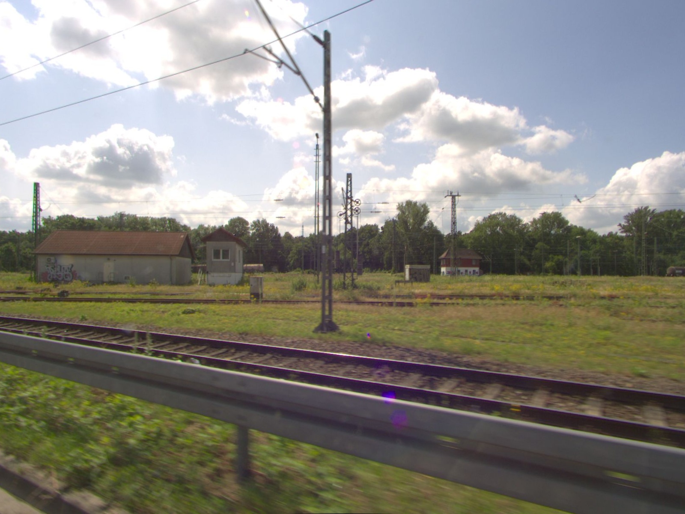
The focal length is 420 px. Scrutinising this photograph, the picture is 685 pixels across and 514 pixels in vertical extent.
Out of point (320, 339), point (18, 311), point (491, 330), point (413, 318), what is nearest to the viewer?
point (320, 339)

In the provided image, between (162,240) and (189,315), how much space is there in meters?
42.6

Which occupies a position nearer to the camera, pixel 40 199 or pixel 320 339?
pixel 320 339

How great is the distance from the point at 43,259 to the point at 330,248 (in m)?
50.8

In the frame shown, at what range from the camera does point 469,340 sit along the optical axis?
386 inches

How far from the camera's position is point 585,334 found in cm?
1038

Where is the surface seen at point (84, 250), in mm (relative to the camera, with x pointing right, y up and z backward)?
(-30266, 726, -49067)

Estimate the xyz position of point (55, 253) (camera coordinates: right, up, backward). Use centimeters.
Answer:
(-3318, 40, -4827)

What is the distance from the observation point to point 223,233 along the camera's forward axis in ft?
152

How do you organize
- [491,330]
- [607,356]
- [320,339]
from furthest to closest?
[491,330], [320,339], [607,356]

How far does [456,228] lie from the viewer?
60.8 metres

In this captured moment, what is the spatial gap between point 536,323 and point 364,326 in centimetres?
489

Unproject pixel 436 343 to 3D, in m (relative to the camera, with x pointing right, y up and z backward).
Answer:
(2.01, -1.79, -9.03)

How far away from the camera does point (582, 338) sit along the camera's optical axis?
1007cm

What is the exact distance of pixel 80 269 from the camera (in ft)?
161

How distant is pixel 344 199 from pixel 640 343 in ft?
74.2

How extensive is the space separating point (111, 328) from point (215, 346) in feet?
13.3

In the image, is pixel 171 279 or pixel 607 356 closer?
pixel 607 356

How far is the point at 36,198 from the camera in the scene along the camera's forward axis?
2111 inches

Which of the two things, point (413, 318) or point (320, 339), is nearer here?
point (320, 339)

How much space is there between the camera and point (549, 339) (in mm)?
9968

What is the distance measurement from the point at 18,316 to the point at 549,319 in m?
18.0

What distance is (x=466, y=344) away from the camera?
8.51 m
